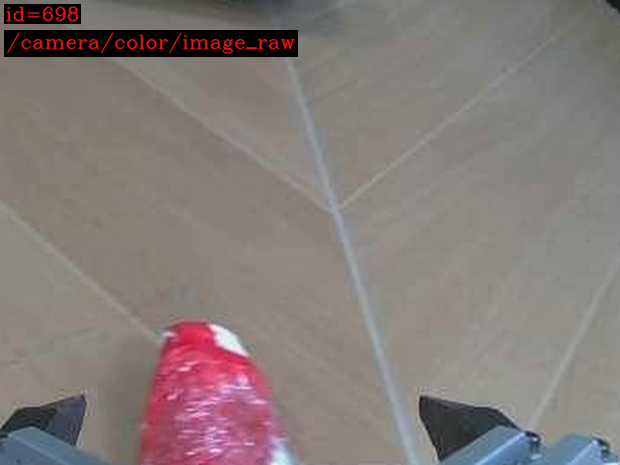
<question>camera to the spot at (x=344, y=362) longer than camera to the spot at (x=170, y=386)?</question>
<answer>yes</answer>
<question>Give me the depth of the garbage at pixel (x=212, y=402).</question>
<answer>0.242m</answer>
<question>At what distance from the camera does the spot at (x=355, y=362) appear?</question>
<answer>0.343m</answer>
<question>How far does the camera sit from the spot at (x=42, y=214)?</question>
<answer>0.338m</answer>
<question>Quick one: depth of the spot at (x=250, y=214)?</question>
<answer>0.395m</answer>
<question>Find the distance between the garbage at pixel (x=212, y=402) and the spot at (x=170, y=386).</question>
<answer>0.018m</answer>
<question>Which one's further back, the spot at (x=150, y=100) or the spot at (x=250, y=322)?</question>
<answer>the spot at (x=150, y=100)</answer>
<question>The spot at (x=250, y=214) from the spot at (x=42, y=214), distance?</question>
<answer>0.114m</answer>
